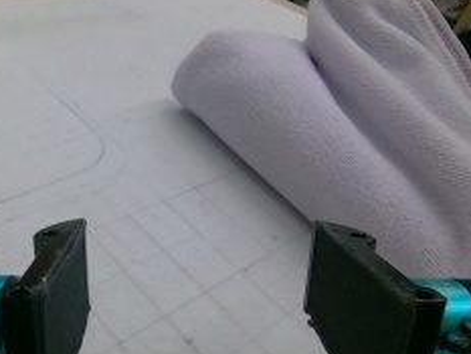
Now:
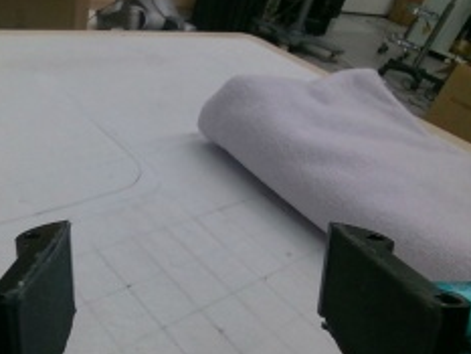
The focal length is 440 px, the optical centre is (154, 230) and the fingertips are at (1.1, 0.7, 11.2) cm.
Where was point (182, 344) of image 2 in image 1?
out of view
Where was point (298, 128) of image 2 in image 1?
[281, 89]
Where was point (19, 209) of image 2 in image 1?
out of view
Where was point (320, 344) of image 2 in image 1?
[307, 350]
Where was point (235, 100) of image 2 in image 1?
[210, 60]
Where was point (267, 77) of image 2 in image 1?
[249, 32]
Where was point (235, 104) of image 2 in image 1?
[210, 65]
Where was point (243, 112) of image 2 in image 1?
[219, 74]
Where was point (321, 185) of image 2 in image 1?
[308, 156]
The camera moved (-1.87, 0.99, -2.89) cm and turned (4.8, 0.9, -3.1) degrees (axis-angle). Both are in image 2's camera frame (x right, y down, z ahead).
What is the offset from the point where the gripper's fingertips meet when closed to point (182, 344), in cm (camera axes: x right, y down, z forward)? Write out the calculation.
In image 1: out of view, so can't triangulate
Depth ≈ 15.9 cm
Right of the camera = (x - centre x) × depth / focal length = (182 - 154) × 15.9 / 440 = 1.0 cm
Down from the camera = (y - centre y) × depth / focal length = (344 - 230) × 15.9 / 440 = 4.1 cm
Offset = (right, down, depth) - fingertips = (1.0, 4.1, 15.9) - (1.1, 0.7, 11.2) = (-0.1, 3.4, 4.7) cm
Between the fingers? no
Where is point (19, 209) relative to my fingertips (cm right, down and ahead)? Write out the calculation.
In image 1: out of view, so can't triangulate
Depth ≈ 19.8 cm
Right of the camera = (x - centre x) × depth / focal length = (19 - 154) × 19.8 / 440 = -6.1 cm
Down from the camera = (y - centre y) × depth / focal length = (209 - 230) × 19.8 / 440 = -0.9 cm
Offset = (right, down, depth) - fingertips = (-6.1, -0.9, 19.8) - (1.1, 0.7, 11.2) = (-7.2, -1.6, 8.6) cm
Between the fingers? no
